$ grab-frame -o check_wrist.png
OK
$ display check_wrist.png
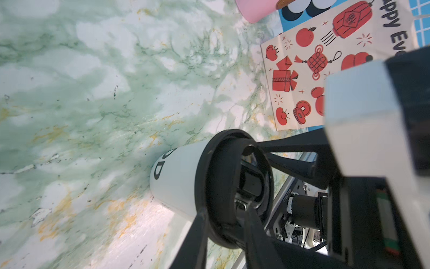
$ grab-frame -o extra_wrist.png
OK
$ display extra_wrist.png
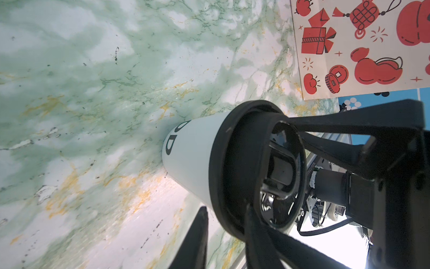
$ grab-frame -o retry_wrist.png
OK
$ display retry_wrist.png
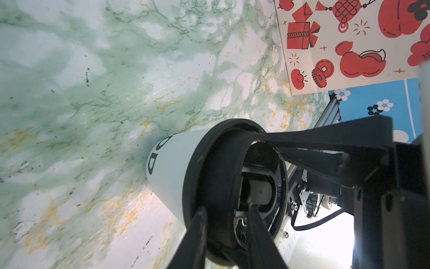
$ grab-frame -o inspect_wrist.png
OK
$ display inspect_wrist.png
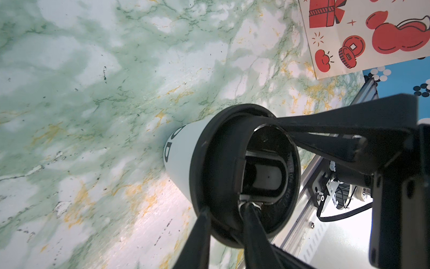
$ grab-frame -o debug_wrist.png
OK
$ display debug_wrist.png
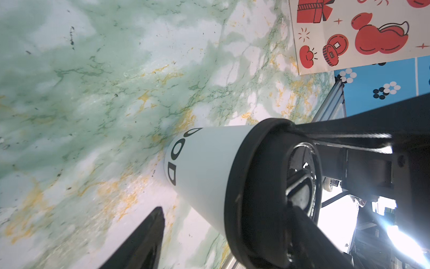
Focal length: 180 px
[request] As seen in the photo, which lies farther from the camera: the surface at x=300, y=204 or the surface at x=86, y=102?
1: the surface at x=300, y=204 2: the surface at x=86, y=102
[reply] 2
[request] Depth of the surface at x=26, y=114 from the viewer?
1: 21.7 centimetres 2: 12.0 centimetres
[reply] 2
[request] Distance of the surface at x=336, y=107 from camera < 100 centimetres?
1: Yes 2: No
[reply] 1
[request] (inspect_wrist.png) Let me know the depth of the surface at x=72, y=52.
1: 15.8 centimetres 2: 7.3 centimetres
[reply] 1
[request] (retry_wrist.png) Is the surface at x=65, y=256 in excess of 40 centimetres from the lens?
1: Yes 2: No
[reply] 2
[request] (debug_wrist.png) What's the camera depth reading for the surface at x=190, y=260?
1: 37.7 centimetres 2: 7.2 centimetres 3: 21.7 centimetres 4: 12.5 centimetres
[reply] 3
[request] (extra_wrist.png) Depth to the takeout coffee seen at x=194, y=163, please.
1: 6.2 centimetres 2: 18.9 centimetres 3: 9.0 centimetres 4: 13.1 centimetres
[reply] 4
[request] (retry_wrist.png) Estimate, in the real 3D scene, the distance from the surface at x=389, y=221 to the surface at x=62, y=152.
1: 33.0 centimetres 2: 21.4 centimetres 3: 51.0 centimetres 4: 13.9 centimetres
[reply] 2
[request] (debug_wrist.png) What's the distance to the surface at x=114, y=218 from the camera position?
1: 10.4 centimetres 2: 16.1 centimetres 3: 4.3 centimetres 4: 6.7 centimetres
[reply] 2
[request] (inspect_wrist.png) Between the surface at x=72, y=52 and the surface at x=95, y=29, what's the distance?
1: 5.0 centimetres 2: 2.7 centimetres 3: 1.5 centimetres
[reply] 2
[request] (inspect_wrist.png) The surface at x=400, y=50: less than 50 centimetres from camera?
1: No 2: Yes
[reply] 2
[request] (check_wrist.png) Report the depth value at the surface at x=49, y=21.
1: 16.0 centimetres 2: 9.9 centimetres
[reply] 1
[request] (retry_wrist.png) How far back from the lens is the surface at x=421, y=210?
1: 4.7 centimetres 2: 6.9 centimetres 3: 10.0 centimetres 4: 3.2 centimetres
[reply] 2
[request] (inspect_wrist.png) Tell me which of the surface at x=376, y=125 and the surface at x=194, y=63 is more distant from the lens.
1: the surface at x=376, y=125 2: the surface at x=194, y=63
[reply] 2
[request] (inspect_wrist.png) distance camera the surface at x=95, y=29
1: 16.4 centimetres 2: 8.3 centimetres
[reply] 1
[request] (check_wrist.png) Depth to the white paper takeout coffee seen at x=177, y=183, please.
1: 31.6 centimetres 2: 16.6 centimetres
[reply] 2
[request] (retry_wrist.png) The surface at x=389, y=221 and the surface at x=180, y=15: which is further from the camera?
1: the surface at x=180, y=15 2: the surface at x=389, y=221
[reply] 1
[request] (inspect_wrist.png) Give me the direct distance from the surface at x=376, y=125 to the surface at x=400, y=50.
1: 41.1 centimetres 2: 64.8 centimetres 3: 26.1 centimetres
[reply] 3
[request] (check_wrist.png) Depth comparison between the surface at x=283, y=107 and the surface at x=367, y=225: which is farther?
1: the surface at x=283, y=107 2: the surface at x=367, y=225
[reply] 1
